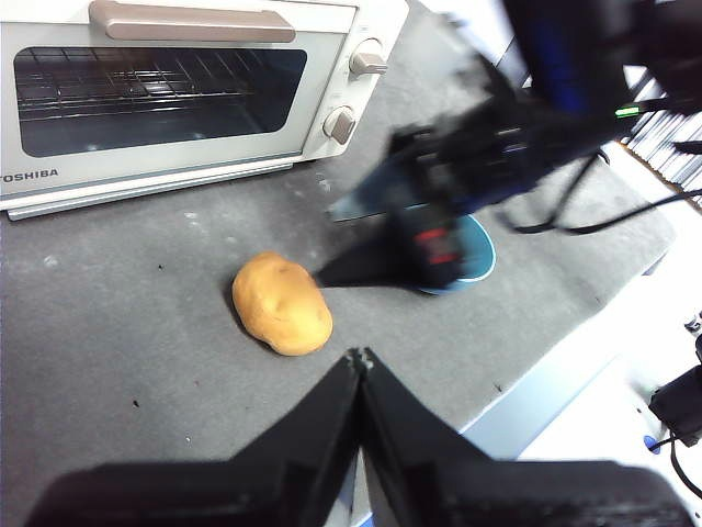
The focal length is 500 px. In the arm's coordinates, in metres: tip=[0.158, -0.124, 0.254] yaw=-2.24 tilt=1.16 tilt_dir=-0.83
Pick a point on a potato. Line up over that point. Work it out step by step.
Potato: at (282, 303)
Spot straight below the gripper: below the picture
Offset right in the picture ≈ 0.009 m
Offset up in the picture ≈ 0.183 m
Picture right, in the arm's axes = (cos(yaw), sin(yaw)) = (cos(-2.24), sin(-2.24)) = (-0.620, -0.784)
Picture up, in the arm's axes = (-sin(yaw), cos(yaw)) = (0.784, -0.620)
Move = offset right × picture right + offset up × picture up = 0.009 × (-0.620, -0.784) + 0.183 × (0.784, -0.620) = (0.138, -0.121) m
Goal = tip + move = (0.158, -0.124) + (0.138, -0.121) = (0.296, -0.245) m
Length of the move = √(0.138² + (-0.121)²) = 0.184 m
Already lined up (within 0.02 m)? 0.184 ≥ 0.02, so no
